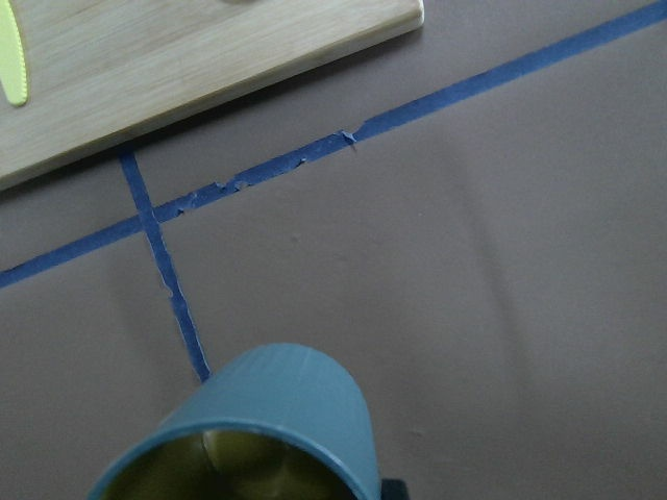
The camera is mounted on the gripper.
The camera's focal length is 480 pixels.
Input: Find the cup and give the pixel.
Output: (282, 427)
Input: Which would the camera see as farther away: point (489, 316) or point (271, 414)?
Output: point (489, 316)
